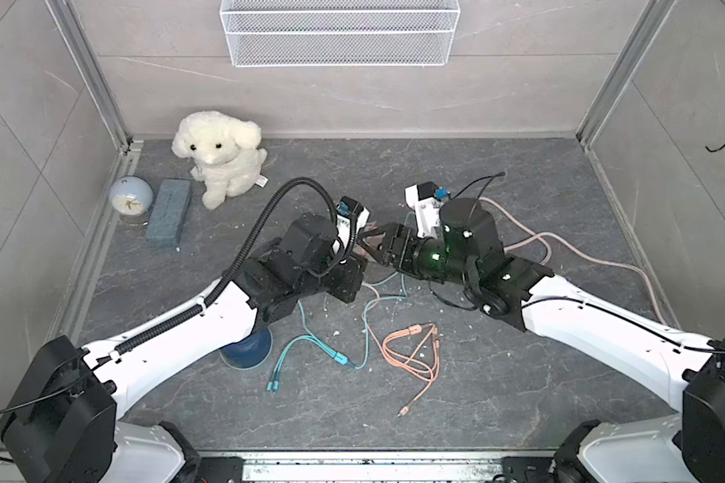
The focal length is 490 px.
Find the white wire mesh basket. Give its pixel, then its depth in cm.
(295, 29), 95.6 cm
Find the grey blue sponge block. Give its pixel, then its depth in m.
(172, 201), 1.067 m
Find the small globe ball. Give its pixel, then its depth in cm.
(130, 196), 102.2 cm
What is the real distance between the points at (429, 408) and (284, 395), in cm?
25.0
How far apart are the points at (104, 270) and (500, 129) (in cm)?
99.6
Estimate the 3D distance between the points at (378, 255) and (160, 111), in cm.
72.2
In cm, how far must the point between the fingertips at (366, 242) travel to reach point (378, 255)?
7.9
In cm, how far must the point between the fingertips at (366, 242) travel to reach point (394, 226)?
9.6
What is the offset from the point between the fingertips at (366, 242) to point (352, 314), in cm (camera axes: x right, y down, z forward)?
-1.7, 15.6, 12.9
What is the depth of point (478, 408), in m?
0.827
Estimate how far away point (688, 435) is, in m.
0.445
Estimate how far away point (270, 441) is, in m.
0.796
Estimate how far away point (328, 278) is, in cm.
69.1
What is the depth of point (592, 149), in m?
1.271
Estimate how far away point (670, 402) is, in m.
0.462
